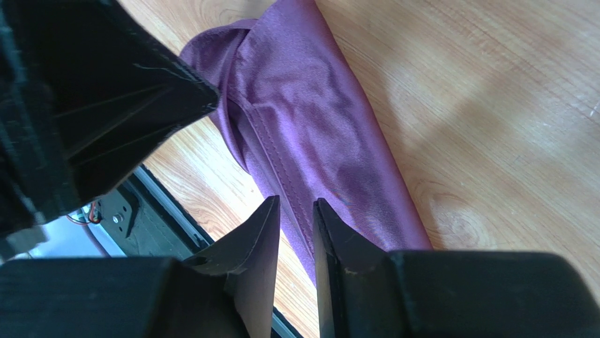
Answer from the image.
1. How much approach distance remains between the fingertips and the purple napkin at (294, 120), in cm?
3.9 cm
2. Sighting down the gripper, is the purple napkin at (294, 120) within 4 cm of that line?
yes
